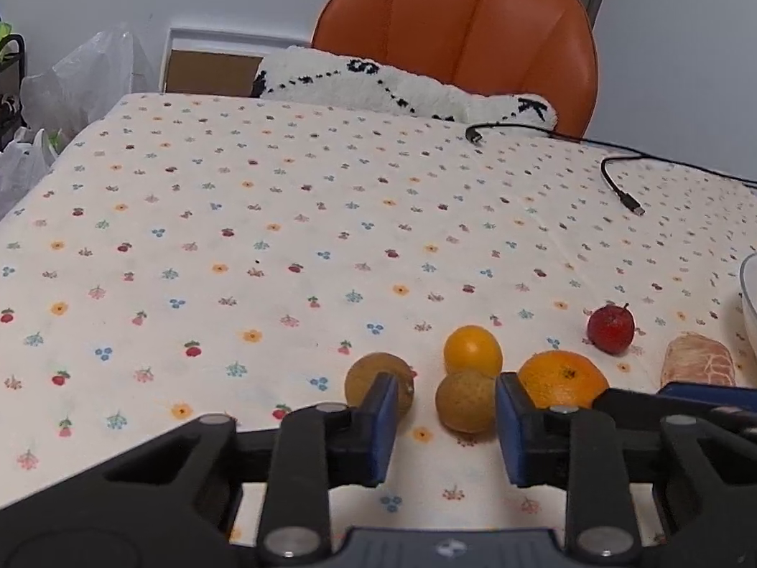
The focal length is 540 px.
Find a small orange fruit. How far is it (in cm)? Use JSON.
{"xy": [468, 347], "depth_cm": 21.8}
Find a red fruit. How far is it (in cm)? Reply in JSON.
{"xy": [612, 324], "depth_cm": 26.4}
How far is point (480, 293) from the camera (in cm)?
28.4
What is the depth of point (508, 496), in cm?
18.2
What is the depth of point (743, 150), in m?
1.16
